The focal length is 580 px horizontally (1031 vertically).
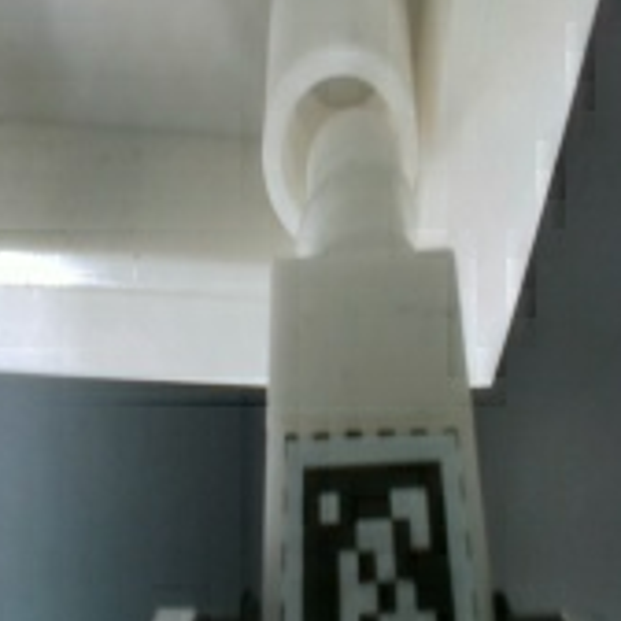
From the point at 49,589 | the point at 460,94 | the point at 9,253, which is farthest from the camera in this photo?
the point at 49,589

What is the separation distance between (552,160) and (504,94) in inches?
0.63

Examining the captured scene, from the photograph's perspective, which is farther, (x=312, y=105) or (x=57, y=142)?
(x=57, y=142)

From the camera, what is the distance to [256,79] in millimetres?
149

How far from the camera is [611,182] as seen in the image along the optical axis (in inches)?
6.50

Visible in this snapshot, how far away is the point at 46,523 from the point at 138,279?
0.144 m

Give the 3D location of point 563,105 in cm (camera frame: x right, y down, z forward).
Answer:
(5.2, -2.4, 11.9)

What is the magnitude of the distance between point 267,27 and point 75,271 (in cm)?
5.6

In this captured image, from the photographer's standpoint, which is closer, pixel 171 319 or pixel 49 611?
pixel 171 319

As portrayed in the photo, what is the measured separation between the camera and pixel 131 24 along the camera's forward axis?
143 millimetres

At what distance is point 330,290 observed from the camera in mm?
85

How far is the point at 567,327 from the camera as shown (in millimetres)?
192

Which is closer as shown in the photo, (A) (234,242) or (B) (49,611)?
(A) (234,242)

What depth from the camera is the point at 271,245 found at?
144mm

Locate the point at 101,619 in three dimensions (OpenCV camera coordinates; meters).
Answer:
(-0.104, 0.087, 0.296)

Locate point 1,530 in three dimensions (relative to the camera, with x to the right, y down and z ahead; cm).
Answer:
(-13.3, 5.4, 25.8)

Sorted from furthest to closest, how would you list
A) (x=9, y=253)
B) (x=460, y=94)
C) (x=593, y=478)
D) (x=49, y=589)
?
(x=49, y=589)
(x=593, y=478)
(x=9, y=253)
(x=460, y=94)

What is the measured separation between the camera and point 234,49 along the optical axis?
0.477 feet

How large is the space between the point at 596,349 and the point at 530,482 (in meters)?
0.050

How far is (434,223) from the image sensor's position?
0.441 feet

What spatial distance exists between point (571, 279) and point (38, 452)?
197 millimetres

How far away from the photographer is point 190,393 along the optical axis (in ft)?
0.697

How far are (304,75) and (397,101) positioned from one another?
0.75 inches
